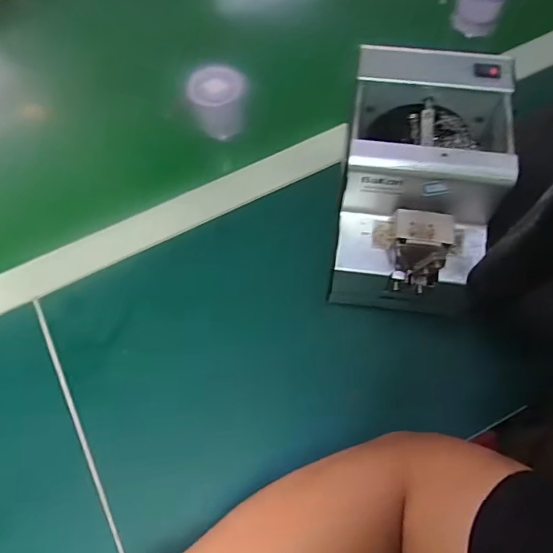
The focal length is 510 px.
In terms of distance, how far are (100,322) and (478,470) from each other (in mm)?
347

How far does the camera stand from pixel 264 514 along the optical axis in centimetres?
34.4

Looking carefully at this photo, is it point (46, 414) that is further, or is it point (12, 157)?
point (12, 157)

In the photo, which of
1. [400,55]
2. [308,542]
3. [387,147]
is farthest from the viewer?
[400,55]

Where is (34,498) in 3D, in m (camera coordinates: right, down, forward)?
(-0.205, 0.188, 0.429)

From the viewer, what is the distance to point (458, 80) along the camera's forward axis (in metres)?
0.40

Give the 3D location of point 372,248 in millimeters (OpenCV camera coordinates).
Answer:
(78, -23, 414)

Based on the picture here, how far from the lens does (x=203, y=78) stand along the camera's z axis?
1.758 ft

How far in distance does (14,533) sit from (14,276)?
0.768 ft

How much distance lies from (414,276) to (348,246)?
0.06 m

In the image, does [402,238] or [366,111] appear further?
[366,111]

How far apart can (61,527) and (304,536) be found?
21.8 centimetres

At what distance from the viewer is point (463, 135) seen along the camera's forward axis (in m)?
0.44

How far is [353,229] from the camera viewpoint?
1.371ft

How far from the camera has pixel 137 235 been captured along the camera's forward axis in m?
0.52

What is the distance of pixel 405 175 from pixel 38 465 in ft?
1.28

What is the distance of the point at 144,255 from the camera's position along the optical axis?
503 millimetres

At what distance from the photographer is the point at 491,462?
314 mm

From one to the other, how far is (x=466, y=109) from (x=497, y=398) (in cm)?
23.9

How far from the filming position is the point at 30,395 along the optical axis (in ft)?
1.50

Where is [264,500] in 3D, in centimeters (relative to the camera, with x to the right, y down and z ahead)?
(-0.9, 15.5, 35.0)

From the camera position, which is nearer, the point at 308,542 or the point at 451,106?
the point at 308,542

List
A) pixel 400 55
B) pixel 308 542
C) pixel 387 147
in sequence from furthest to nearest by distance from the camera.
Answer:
pixel 400 55 → pixel 387 147 → pixel 308 542
